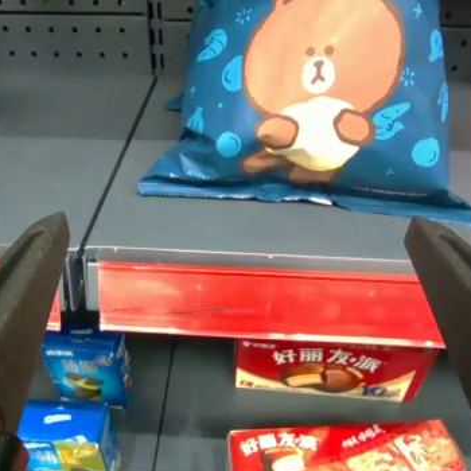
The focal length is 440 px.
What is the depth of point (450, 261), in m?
0.103
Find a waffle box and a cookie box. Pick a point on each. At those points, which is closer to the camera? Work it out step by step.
Waffle box: pixel (323, 369), depth ≈ 59.5 cm
Cookie box: pixel (365, 450), depth ≈ 46.6 cm
Depths: 46.6 < 59.5
Closer to the camera: cookie box
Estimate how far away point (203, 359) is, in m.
0.661
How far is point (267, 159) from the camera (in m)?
0.267
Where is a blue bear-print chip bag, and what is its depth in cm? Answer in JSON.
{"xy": [314, 100], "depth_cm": 24.8}
